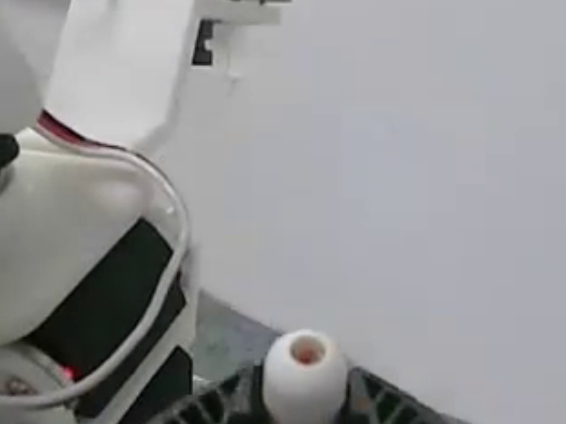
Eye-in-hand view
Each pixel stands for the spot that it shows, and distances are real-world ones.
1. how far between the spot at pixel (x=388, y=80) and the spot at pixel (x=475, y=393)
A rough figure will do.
roughly 8 inches
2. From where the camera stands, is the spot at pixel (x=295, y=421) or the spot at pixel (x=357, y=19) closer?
the spot at pixel (x=295, y=421)
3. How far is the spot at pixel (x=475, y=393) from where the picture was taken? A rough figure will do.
roughly 21 inches
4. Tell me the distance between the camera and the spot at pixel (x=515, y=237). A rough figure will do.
roughly 19 inches
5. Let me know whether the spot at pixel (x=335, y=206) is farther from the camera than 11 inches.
yes
